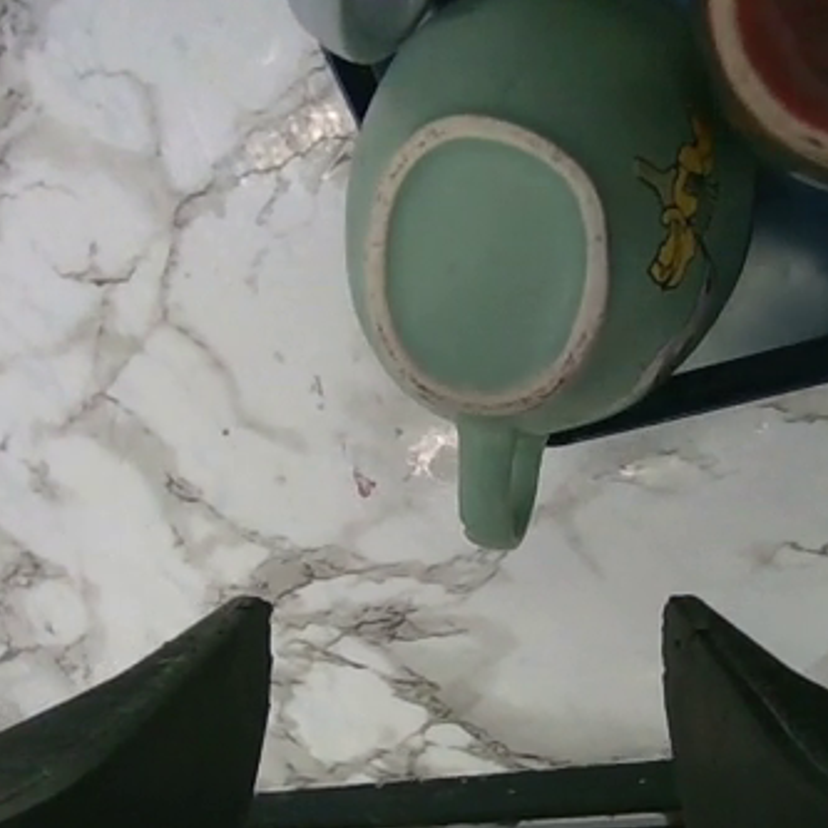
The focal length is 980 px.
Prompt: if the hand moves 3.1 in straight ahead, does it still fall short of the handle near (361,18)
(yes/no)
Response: Yes.

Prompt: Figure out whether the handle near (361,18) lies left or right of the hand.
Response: Left.

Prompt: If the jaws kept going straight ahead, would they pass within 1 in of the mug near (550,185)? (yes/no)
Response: No.

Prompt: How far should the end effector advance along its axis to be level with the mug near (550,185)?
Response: 2.0 in.

